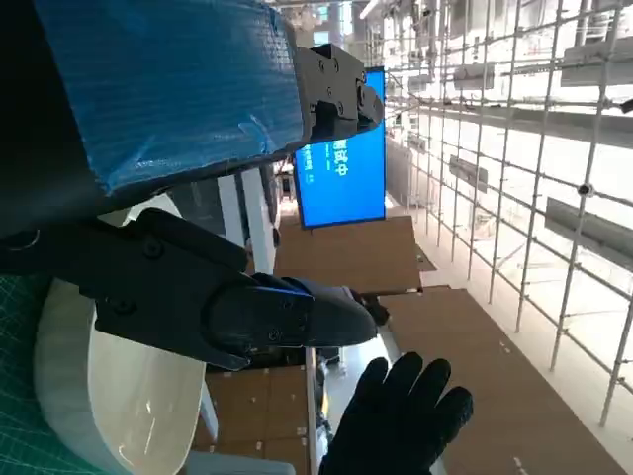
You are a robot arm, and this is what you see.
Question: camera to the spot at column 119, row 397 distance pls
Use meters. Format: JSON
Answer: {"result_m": 0.34}

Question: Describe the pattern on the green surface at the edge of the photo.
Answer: a grid of thin lines

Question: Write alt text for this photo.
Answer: A black robotic gripper is seen up close beside a white container, with a black-gloved hand, brown panels and metal scaffolding beyond.

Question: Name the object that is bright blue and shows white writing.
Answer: a display screen

